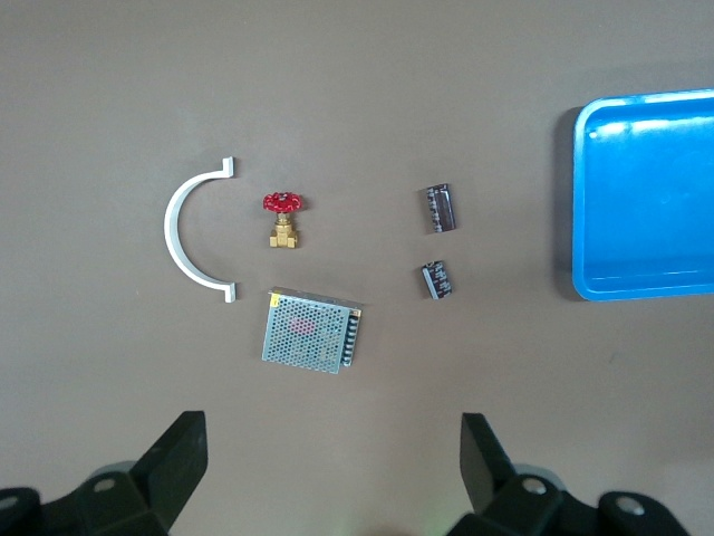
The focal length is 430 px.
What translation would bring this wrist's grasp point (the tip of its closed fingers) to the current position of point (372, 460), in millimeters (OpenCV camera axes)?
(28, 232, 511)

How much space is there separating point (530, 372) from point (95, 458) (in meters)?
0.695

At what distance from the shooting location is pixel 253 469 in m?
0.683

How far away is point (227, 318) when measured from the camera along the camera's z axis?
0.637m

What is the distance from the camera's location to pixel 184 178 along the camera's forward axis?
0.599 metres

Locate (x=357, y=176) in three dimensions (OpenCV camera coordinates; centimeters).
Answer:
(-0.4, -13.1, 59.4)

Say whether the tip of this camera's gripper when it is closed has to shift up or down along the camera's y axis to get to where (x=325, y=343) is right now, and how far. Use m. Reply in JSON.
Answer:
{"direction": "down", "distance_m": 0.037}

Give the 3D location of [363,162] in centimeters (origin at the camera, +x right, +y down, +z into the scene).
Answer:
(0.3, -15.0, 59.0)

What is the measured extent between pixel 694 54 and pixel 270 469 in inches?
32.89

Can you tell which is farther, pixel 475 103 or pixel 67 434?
pixel 67 434

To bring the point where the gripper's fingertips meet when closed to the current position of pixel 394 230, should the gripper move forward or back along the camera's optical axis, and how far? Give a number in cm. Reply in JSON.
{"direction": "forward", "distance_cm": 44.3}

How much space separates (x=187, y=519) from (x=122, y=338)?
0.320 m

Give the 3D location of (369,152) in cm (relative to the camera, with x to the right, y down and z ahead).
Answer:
(1.3, -16.3, 58.8)

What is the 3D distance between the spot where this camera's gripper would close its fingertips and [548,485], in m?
0.083

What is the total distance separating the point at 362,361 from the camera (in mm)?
645

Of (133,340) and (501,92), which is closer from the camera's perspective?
(501,92)

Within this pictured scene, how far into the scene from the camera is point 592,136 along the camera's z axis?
575mm

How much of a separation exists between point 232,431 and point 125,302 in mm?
255

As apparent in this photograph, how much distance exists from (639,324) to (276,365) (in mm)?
537

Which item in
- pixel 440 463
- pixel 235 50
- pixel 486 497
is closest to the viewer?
pixel 486 497

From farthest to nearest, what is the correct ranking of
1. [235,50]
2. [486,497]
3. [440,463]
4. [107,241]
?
[440,463], [107,241], [235,50], [486,497]

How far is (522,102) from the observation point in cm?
57.0

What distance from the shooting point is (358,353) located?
643 mm

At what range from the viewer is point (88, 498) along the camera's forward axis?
0.100m

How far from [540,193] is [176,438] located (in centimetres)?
57.5

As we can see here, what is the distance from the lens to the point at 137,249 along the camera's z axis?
0.620m

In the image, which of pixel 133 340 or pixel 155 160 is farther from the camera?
pixel 133 340
